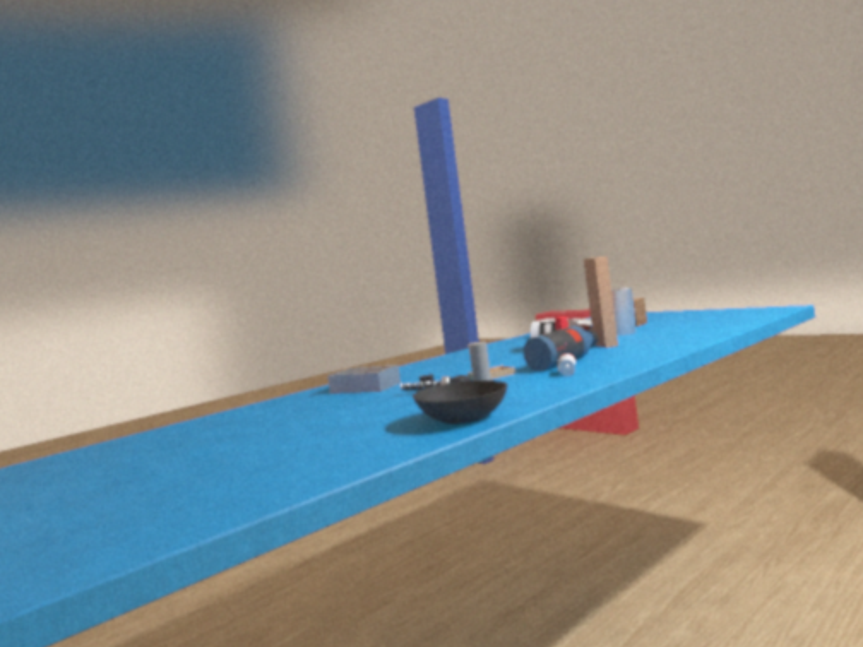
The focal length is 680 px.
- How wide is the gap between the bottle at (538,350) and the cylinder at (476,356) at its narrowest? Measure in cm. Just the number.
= 10.3
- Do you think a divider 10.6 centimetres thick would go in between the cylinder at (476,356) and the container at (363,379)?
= Yes
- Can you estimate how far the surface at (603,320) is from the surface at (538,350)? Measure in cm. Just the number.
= 22.0
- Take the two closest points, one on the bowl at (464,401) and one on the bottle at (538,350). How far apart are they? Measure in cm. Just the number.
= 22.4
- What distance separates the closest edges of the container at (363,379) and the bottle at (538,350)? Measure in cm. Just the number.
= 21.3
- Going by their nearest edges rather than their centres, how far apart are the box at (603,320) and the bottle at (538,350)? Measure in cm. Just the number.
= 5.3
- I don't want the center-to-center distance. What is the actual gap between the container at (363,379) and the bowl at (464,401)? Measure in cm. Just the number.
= 23.1
